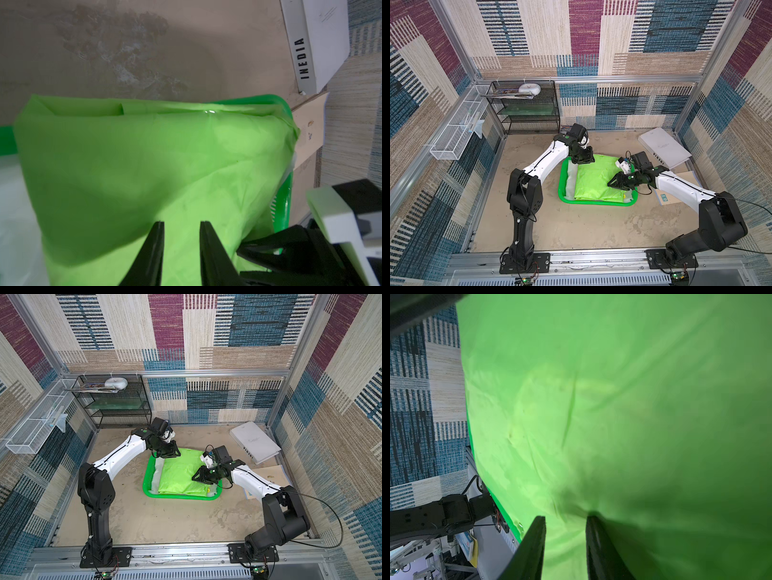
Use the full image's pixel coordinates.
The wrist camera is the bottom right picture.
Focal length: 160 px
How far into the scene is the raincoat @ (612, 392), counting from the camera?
62 millimetres, roughly.
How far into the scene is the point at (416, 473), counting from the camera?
549 millimetres, roughly.
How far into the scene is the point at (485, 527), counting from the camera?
590 millimetres, roughly.
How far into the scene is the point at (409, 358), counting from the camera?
453 millimetres, roughly.
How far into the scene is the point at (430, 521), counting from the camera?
316 millimetres, roughly.
